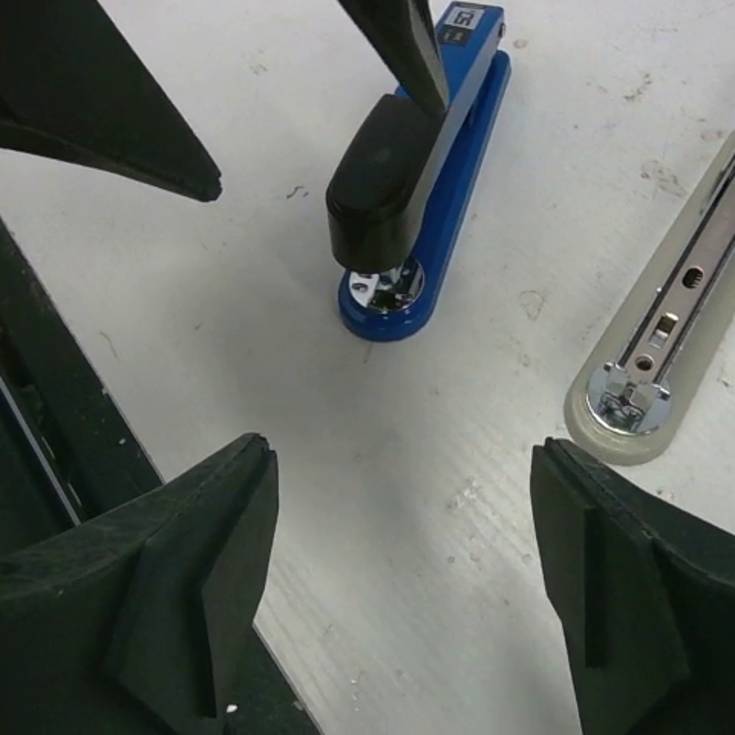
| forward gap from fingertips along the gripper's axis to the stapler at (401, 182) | 9 centimetres |
